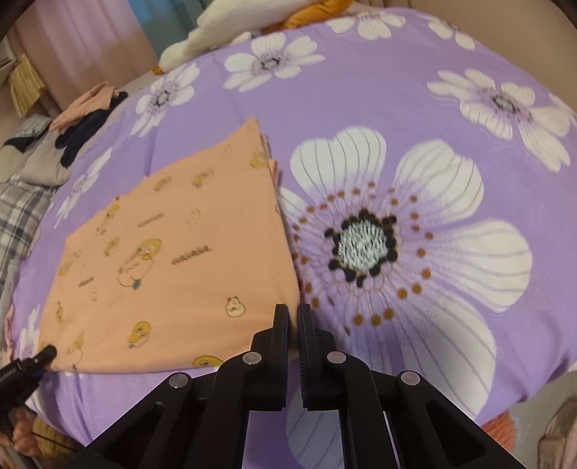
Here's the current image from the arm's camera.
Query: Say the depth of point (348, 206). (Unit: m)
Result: Approximately 0.162 meters
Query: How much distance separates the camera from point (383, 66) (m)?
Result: Approximately 0.310 meters
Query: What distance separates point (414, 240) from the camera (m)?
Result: Approximately 0.132 meters
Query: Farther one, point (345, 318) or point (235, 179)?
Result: Point (235, 179)
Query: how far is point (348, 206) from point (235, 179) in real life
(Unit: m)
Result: Approximately 0.096 meters
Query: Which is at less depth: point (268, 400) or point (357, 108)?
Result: Point (268, 400)
